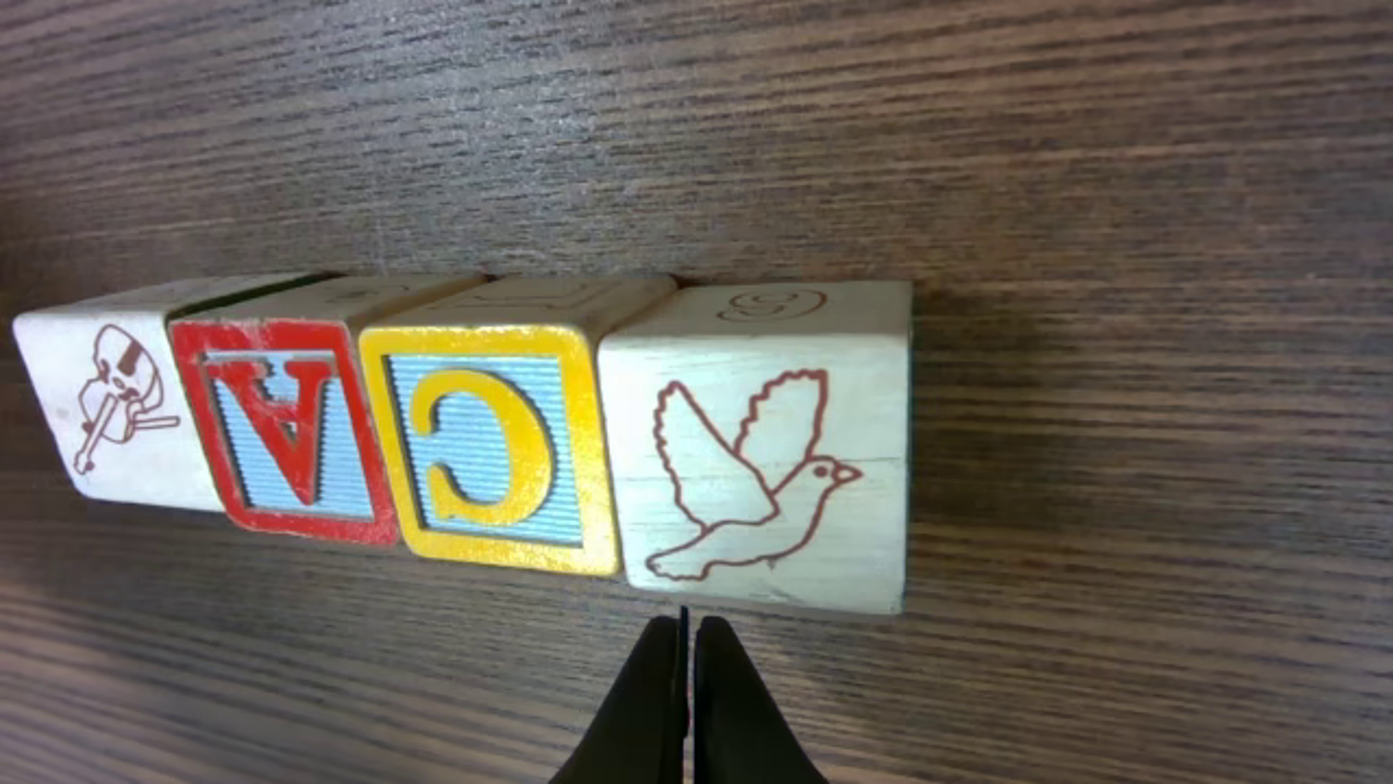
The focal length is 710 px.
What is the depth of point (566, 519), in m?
0.078
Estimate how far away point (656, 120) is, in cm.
9.0
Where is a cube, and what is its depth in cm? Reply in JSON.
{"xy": [264, 349], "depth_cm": 8.3}
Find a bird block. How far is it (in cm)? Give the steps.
Position in the image: (756, 371)
Edge pixels: (610, 443), (906, 448)
Span in the image = √((906 − 610)² + (448 − 443)²) = 296 px
True span ≈ 2.9 cm
Depth = focal length × true span / span in the image = 710 × 2.9 / 296 = 7.0 cm
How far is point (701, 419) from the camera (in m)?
0.069
